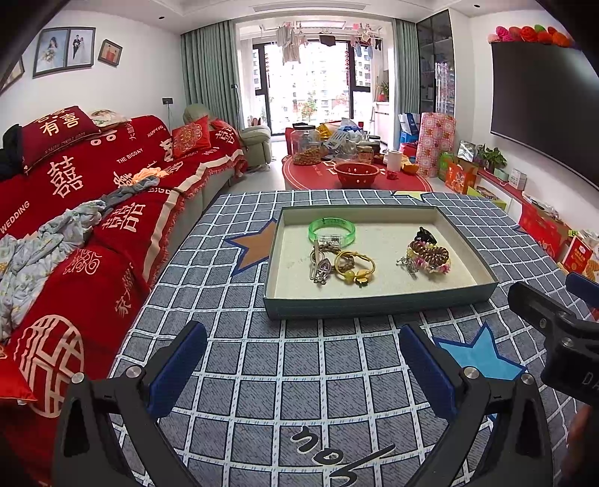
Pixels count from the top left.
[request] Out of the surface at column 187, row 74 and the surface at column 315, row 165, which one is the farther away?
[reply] surface at column 187, row 74
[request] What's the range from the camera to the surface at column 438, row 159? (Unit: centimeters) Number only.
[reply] 216
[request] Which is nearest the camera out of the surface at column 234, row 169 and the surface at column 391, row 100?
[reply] surface at column 234, row 169
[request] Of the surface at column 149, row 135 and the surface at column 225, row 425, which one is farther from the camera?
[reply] surface at column 149, row 135
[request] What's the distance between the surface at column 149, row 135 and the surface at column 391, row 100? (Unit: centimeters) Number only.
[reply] 327
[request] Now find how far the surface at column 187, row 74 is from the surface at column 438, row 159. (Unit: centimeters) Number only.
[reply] 357
